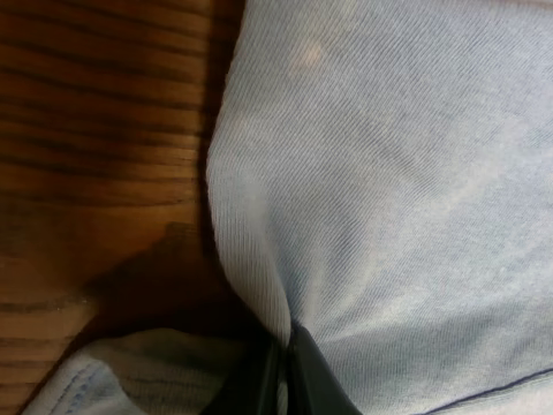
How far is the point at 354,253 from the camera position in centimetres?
9.4

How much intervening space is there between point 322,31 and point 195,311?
2.72 inches

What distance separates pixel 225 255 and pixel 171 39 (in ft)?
0.15

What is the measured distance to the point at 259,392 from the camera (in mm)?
61

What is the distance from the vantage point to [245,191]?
0.08 metres

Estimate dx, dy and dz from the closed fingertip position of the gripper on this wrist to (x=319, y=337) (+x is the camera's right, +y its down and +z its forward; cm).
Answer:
(1.1, 0.1, 0.7)

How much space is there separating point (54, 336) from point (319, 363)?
6.2cm

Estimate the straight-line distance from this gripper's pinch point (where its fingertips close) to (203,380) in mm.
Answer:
22

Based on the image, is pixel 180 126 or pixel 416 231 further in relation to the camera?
pixel 416 231

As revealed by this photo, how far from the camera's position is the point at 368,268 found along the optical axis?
0.10 meters

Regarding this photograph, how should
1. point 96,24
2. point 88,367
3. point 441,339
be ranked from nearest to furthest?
point 96,24 → point 88,367 → point 441,339

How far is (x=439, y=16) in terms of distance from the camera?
78mm

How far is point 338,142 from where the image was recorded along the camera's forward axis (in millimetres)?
84

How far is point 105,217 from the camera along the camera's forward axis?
0.08 metres

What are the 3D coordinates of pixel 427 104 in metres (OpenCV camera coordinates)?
(0.035, -0.024, 0.086)

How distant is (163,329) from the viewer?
92mm

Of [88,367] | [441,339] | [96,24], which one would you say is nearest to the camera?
[96,24]

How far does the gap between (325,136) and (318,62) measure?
0.02 meters

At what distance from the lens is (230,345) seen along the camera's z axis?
0.317 ft

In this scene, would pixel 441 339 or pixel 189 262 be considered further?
pixel 441 339

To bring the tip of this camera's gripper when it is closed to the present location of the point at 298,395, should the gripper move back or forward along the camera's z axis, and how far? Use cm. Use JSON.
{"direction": "back", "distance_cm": 3.3}

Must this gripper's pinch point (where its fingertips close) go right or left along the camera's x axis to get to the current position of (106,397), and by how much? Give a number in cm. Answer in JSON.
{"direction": "left", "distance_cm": 4.2}

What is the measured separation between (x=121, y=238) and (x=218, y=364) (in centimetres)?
4.0

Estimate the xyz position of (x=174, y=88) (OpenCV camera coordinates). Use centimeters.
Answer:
(-2.0, -2.4, 7.4)

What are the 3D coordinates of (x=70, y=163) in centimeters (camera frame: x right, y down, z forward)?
(-4.1, -0.9, 7.5)
